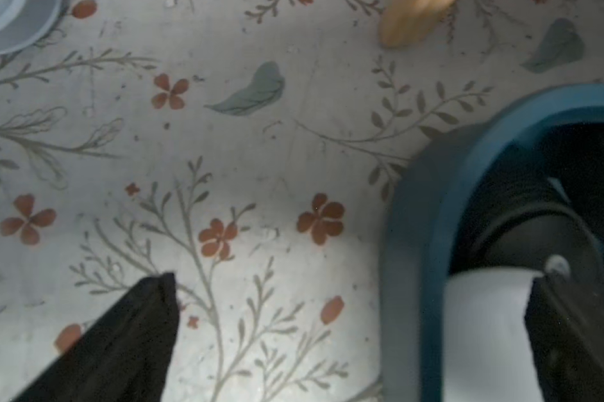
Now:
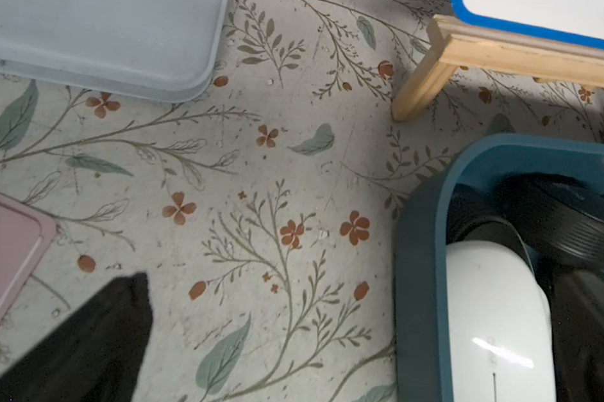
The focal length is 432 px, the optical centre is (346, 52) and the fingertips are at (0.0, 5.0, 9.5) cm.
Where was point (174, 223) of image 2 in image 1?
[22, 243]
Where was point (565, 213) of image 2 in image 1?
out of view
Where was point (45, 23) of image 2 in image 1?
out of view
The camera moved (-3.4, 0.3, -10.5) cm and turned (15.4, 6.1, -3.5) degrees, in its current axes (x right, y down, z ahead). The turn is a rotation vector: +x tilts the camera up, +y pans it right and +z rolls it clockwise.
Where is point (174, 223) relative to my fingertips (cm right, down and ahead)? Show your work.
Same point in image 1: (22, 243)
Lens distortion: small
With the camera's turn undone = (22, 243) rotated by (-15.4, -6.1, 3.5) degrees = (-148, 407)
Shift in x = -148 - 174 = -322 px
Pixels from centre = -148 - 346 = -494 px
Depth = (focal length * move right - pixels from centre * move ahead) / shift = (432 * (-3.4) - (-494) * (-10.5)) / (-322) = (-1468.8 - 5187) / (-322) = -6655.8 / (-322) = 20.7 cm
Right of the camera ≈ -8.2 cm
Down from the camera ≈ 7.7 cm
Offset = (right, down, depth) - fingertips = (-8.2, 7.7, 20.7) - (0.0, 5.0, 9.5) = (-8.2, 2.7, 11.2) cm
Between the fingers? no
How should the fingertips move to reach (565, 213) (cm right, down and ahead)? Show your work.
Same point in image 1: out of view, so can't triangulate
Depth ≈ 22.9 cm
Right of the camera ≈ 11.6 cm
Down from the camera ≈ 8.0 cm
Offset = (right, down, depth) - fingertips = (11.6, 8.0, 22.9) - (0.0, 5.0, 9.5) = (11.6, 3.0, 13.4) cm
Between the fingers? no
